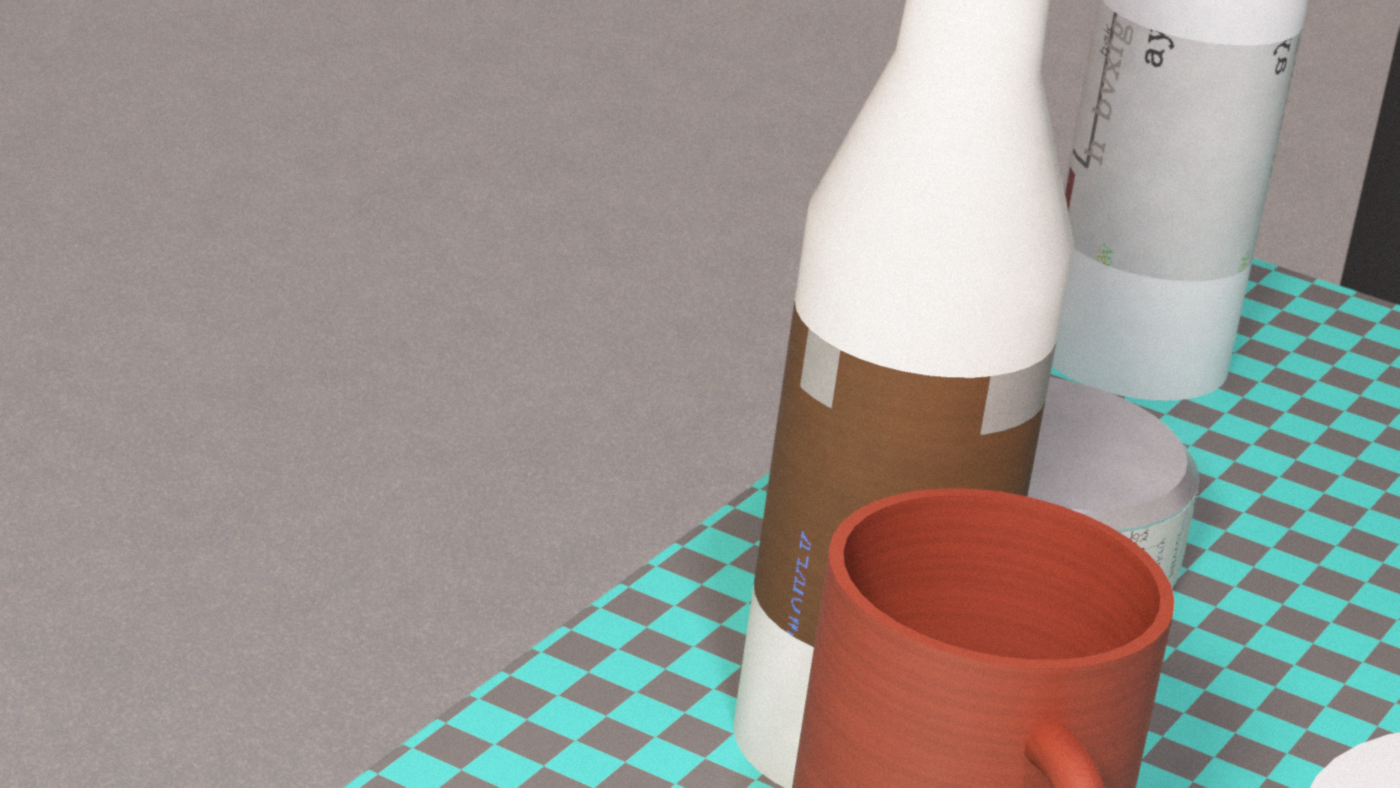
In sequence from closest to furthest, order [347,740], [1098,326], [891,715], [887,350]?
[891,715], [887,350], [1098,326], [347,740]

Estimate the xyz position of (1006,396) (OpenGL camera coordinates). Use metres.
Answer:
(0.068, -0.001, -0.704)

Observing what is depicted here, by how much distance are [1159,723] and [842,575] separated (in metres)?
0.174

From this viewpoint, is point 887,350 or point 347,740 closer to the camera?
point 887,350

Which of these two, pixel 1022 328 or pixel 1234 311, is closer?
pixel 1022 328

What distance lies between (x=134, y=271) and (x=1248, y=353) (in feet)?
7.154

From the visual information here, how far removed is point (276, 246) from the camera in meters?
3.143

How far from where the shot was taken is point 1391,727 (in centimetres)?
80.8

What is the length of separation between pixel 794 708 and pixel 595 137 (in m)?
2.770

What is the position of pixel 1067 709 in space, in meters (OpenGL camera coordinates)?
(0.074, -0.063, -0.636)

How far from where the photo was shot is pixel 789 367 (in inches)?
28.43

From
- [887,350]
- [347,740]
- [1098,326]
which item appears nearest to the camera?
[887,350]

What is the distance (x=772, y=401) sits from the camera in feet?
9.739

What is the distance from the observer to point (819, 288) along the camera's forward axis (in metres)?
0.703

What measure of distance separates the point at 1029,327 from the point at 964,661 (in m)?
0.098

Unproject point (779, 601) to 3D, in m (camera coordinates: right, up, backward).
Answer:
(0.018, -0.048, -0.737)

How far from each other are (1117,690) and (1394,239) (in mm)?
812

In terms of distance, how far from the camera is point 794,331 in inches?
28.28

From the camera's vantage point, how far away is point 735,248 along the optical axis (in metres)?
3.267

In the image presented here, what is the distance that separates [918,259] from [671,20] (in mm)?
3184

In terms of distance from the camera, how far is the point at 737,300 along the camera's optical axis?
315.6cm

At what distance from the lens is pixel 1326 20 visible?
4.123 meters

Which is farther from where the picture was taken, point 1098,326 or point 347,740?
point 347,740
